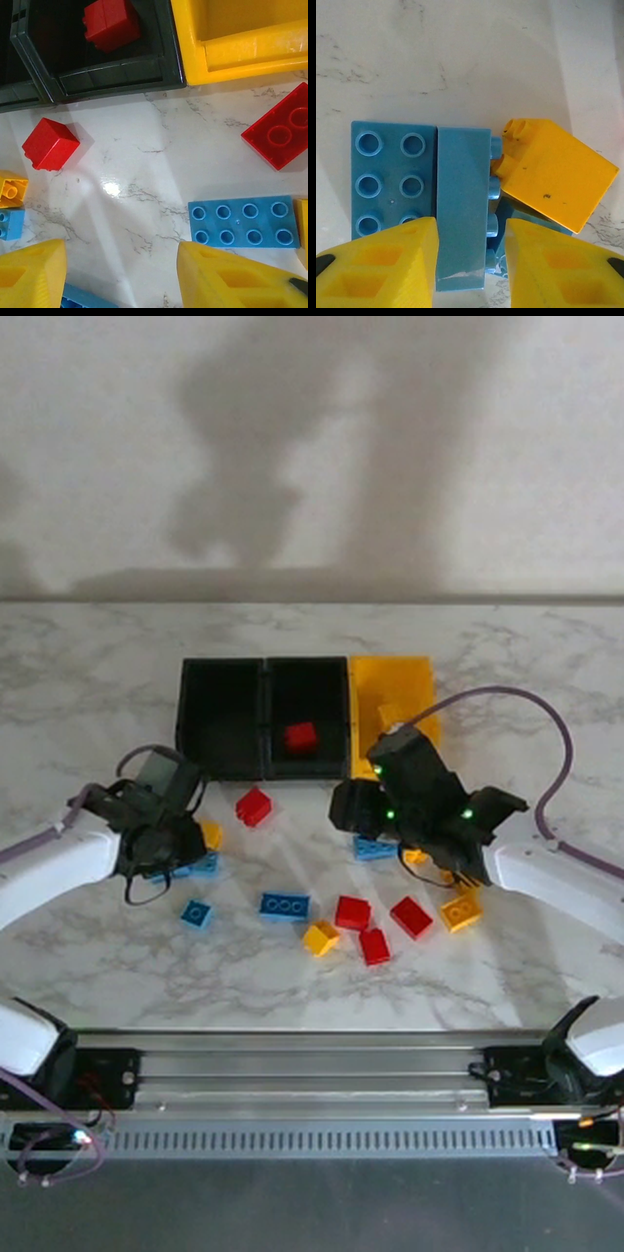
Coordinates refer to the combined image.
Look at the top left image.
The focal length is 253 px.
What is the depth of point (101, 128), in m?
0.245
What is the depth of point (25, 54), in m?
0.205
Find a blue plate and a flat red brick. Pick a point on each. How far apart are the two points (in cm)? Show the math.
Blue plate: pixel (244, 221), depth ≈ 16.2 cm
Flat red brick: pixel (289, 125), depth ≈ 15.6 cm
Gap across the image ≈ 6.7 cm
Depth gap = 16.2 − 15.6 = 0.6 cm
Distance = √(gap across the image² + depth gap²) = √(6.7² + 0.6²) = 6.7 cm
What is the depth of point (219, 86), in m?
0.199
